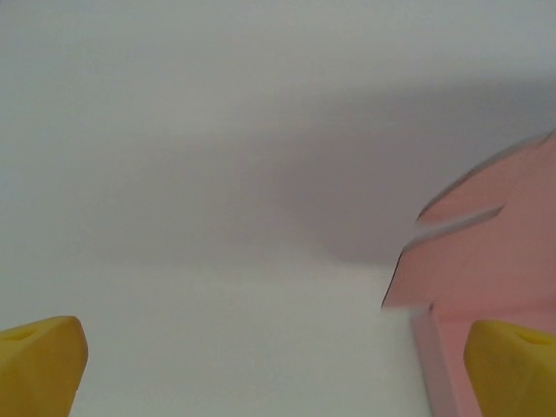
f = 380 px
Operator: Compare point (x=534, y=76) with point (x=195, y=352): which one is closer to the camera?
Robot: point (x=195, y=352)
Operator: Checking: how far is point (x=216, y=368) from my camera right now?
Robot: approx. 0.257 meters
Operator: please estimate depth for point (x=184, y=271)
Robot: approx. 0.282 meters
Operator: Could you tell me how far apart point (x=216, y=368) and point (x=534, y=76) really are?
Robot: approx. 0.348 meters
